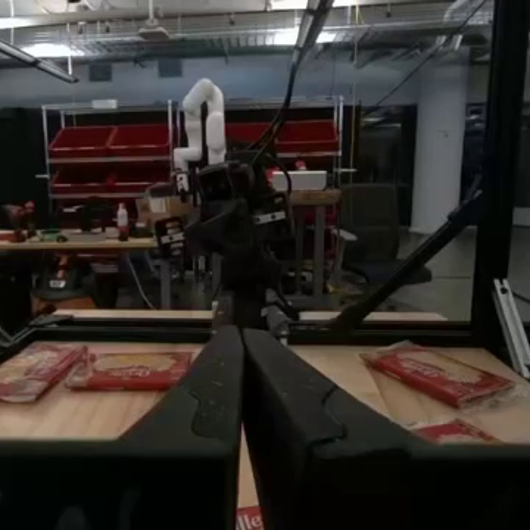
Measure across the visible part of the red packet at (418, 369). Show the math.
Actual size ≈ 16.5 cm
Edge pixels: (372, 352), (491, 397)
Size in the image = sqrt((491 - 372)^2 + (397 - 352)^2) = 127 px
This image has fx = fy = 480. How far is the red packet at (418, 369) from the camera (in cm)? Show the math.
Distance = focal length * actual size / size in the image = 480 * 16.5 / 127 = 62.4 cm
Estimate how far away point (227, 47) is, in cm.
460.9
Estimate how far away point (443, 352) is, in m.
0.722
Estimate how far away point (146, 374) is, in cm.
63.1
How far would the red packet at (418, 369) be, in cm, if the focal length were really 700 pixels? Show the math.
Distance = focal length * actual size / size in the image = 700 * 16.5 / 127 = 90.9 cm
